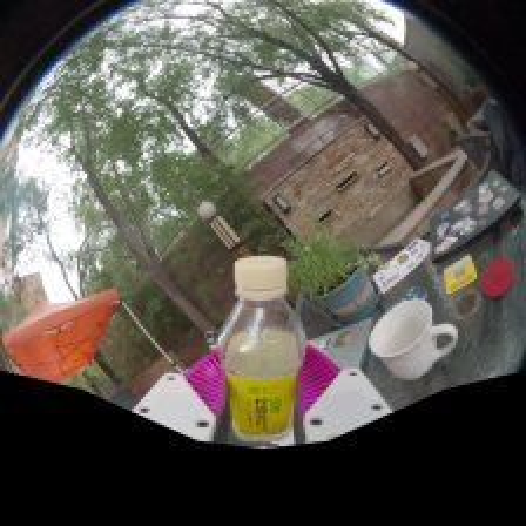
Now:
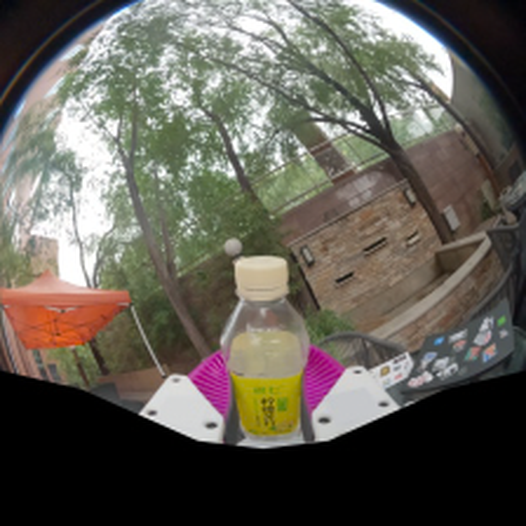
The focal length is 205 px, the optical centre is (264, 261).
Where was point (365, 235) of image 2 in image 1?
[335, 173]
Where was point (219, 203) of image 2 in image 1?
[183, 175]
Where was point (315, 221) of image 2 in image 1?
[283, 170]
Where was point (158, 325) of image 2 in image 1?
[153, 313]
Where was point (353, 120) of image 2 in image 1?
[303, 71]
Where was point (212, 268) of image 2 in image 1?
[191, 238]
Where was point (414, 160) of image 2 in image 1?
[371, 98]
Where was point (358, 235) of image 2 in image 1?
[328, 174]
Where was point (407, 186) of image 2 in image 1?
[367, 121]
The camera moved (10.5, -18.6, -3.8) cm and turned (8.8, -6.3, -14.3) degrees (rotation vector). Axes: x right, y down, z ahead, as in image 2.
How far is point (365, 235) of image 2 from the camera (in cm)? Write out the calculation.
Same point in image 1: (335, 173)
Lens distortion: too large to triangulate
Estimated depth: about 310.6 cm
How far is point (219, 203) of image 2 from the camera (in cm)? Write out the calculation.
Same point in image 1: (183, 175)
Lens distortion: too large to triangulate
Estimated depth: about 325.3 cm
